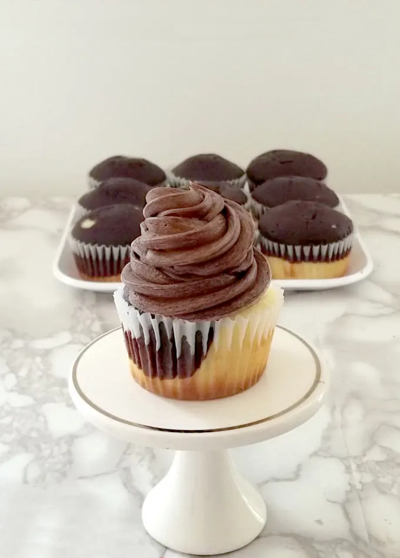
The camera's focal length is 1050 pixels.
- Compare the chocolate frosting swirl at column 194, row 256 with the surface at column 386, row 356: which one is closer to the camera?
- Looks like the chocolate frosting swirl at column 194, row 256.
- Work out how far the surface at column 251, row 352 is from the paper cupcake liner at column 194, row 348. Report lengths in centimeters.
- About 2.5 cm, straight-line.
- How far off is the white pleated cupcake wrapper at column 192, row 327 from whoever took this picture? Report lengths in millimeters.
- Its depth is about 439 mm.
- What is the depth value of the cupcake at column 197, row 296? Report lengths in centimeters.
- Around 43.6 cm.
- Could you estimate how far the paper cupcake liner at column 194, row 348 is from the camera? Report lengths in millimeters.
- Depth: 447 mm.
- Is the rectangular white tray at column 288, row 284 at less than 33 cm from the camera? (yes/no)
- No
